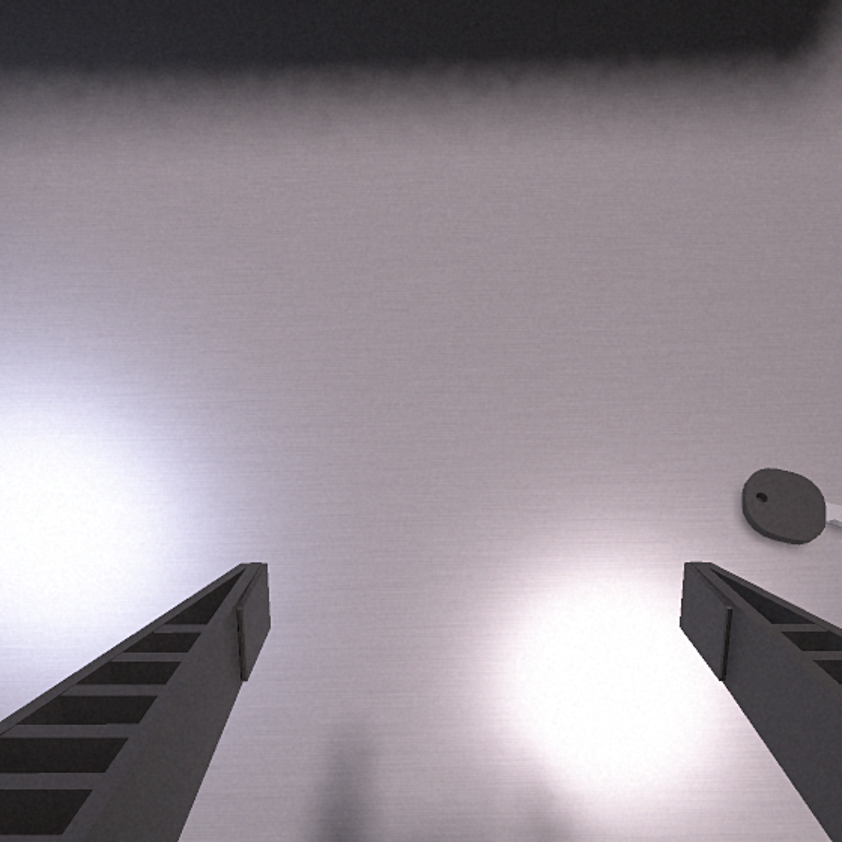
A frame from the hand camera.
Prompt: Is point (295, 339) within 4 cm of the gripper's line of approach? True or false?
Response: false

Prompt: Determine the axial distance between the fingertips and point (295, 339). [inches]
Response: 6.6 in

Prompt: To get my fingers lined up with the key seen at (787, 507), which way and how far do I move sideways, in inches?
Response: 4.7 in to the right

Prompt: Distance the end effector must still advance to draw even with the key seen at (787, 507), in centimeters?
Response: 10.8 cm

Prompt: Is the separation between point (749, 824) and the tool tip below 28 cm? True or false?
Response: true

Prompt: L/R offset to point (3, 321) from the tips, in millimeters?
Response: 191 mm to the left

